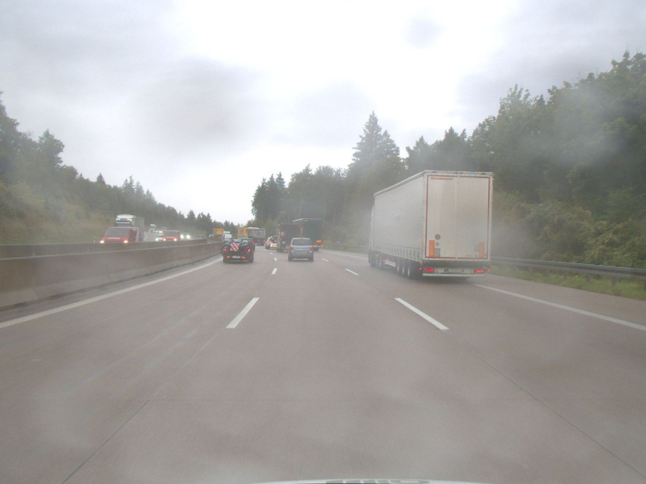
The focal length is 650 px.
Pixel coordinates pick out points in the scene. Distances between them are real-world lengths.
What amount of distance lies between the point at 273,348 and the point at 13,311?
24.2 feet

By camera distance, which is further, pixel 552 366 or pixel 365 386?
pixel 552 366

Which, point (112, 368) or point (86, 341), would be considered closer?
point (112, 368)

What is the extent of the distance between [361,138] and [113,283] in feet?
31.3

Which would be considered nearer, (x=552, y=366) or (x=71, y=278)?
(x=552, y=366)

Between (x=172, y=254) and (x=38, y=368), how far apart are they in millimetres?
30785

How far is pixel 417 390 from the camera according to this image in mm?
6669

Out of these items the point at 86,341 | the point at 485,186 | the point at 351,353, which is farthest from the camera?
the point at 485,186

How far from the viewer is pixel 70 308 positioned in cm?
1481

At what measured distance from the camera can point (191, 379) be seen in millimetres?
7312

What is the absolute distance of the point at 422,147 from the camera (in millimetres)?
22814

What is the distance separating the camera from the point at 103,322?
12.3m

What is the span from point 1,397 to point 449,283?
1804 cm

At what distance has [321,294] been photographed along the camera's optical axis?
1867 centimetres

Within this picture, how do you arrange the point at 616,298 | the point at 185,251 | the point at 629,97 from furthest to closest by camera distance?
the point at 629,97 > the point at 185,251 > the point at 616,298

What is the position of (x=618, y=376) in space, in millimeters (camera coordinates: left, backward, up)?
(-3423, -7455, -1492)

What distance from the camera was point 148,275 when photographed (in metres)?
26.9

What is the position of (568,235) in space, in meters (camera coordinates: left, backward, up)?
(-13.79, -36.22, 0.34)

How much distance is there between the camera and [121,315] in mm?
13414

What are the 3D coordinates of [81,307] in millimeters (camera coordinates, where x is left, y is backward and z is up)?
(5518, -15121, -1443)

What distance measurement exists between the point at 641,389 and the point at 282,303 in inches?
398

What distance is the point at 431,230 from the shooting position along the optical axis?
22816mm

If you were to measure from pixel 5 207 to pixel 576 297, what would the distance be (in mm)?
78291
